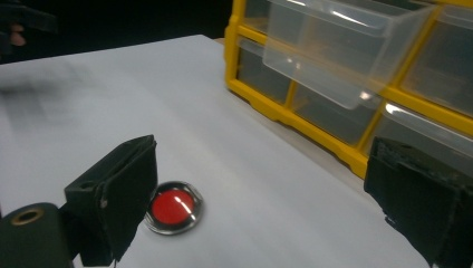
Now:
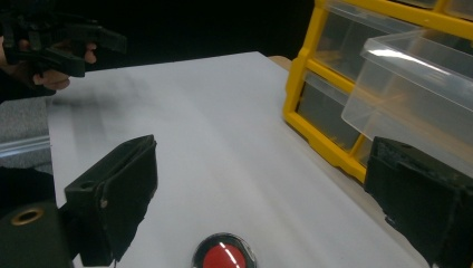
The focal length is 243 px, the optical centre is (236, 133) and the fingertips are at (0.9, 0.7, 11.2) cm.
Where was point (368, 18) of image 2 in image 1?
out of view
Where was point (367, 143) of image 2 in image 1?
[300, 92]
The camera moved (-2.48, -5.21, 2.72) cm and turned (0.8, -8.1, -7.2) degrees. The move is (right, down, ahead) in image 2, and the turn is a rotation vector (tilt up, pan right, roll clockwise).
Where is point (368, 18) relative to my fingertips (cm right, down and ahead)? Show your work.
Same point in image 1: out of view, so can't triangulate
Estimated depth ≈ 26.6 cm
Right of the camera ≈ 14.7 cm
Down from the camera ≈ -12.7 cm
Offset = (right, down, depth) - fingertips = (14.7, -12.7, 26.6) - (0.9, 0.7, 11.2) = (13.8, -13.4, 15.4) cm
If I closed now, would that point be between the fingertips? no
